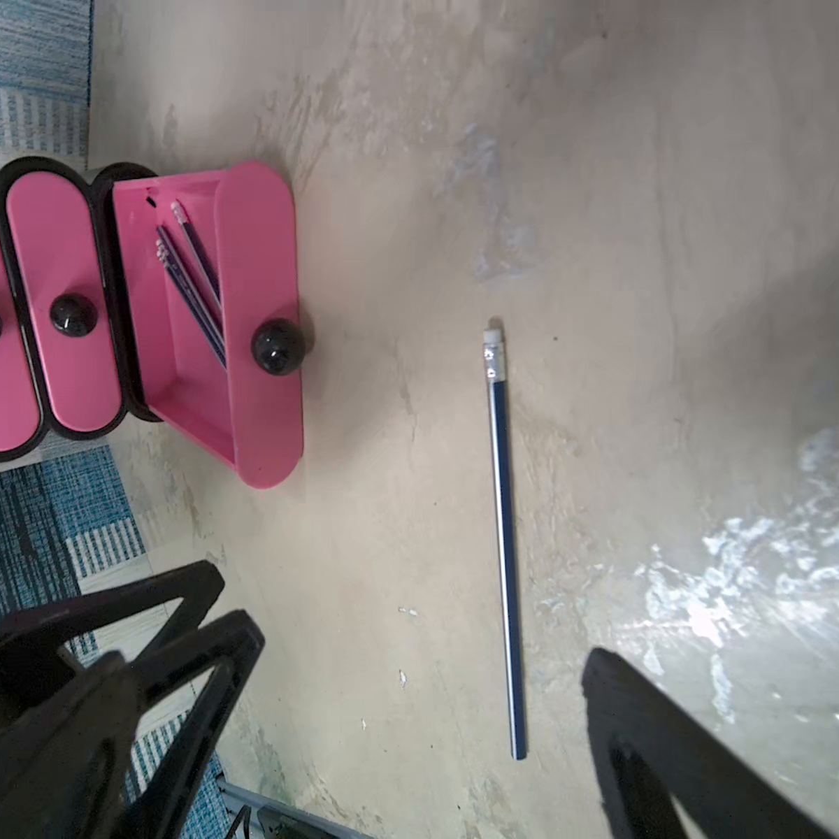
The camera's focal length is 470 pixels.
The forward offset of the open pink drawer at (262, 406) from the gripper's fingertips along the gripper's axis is 19 centimeters.
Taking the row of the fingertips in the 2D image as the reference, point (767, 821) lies below it.
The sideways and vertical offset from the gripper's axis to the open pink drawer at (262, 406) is 6 centimeters to the left and 3 centimeters down.
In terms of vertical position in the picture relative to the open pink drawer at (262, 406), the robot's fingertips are further down.
